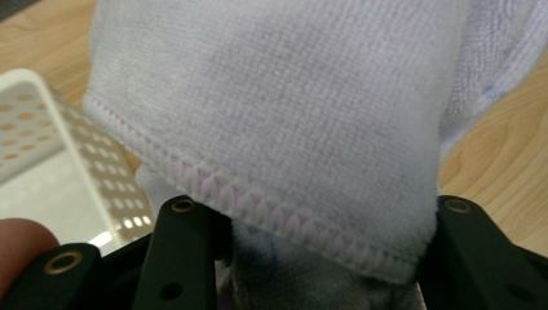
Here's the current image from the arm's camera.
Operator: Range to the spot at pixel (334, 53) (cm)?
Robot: 6 centimeters
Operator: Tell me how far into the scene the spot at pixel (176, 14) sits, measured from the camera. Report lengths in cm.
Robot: 7 centimeters
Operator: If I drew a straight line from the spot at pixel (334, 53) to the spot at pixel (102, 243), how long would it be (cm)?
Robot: 26 centimeters
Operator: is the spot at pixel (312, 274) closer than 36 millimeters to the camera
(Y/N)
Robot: N
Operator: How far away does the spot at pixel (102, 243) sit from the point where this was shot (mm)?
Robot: 238 millimeters
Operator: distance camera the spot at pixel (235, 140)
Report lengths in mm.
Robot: 62 millimeters
